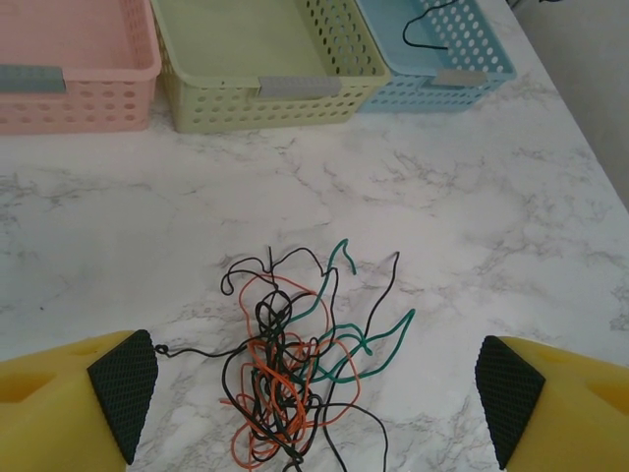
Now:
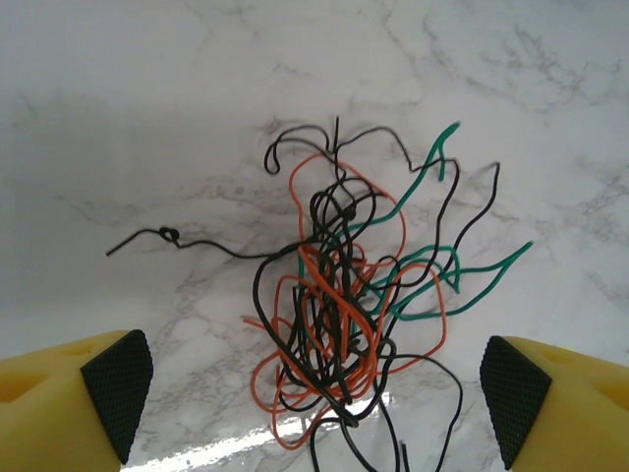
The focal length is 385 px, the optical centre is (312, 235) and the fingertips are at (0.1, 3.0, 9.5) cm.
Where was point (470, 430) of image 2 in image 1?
[412, 464]
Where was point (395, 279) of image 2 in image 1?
[315, 353]
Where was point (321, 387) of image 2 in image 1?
[275, 437]
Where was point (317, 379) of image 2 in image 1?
[271, 431]
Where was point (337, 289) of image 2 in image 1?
[279, 367]
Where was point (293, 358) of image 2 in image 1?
[255, 421]
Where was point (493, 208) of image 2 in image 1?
[400, 286]
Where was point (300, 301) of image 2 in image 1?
[255, 380]
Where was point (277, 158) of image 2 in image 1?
[231, 283]
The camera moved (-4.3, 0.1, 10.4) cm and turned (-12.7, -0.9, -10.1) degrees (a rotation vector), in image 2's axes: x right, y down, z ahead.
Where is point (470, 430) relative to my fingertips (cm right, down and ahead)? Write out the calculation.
Match in image 1: (412, 464)
Lens distortion: small
With the camera's turn undone = (412, 464) rotated by (12.7, 0.9, 10.1) degrees = (377, 374)
Disparity in x = 377 - 470 = -93 px
Pixels from centre = 377 - 312 = 65 px
Depth = (focal length * move right - pixels from centre * move ahead) / disparity = (385 * (-4.3) - 65 * 10.4) / (-93) = (-1655.5 - 676) / (-93) = -2331.5 / (-93) = 25.1 cm
Right of the camera: about 10.5 cm
Down from the camera: about 12.8 cm
Offset = (right, down, depth) - fingertips = (10.5, 12.8, 25.1) - (0.1, 3.0, 9.5) = (10.4, 9.8, 15.6) cm
Is that point where the fingertips would close? no
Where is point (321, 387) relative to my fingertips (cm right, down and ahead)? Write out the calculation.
Match in image 1: (275, 437)
Lens distortion: small
With the camera's turn undone = (275, 437) rotated by (12.7, 0.9, 10.1) degrees = (259, 330)
Disparity in x = 259 - 321 = -62 px
Pixels from centre = 259 - 312 = -53 px
Depth = (focal length * move right - pixels from centre * move ahead) / disparity = (385 * (-4.3) - (-53) * 10.4) / (-62) = (-1655.5 - (-551.2)) / (-62) = -1104.3 / (-62) = 17.8 cm
Right of the camera = (x - centre x) * depth / focal length = (321 - 312) * 17.8 / 385 = 0.4 cm
Down from the camera = (y - centre y) * depth / focal length = (387 - 235) * 17.8 / 385 = 7.0 cm
Offset = (right, down, depth) - fingertips = (0.4, 7.0, 17.8) - (0.1, 3.0, 9.5) = (0.3, 4.0, 8.3) cm
Is that point where the fingertips would close? no
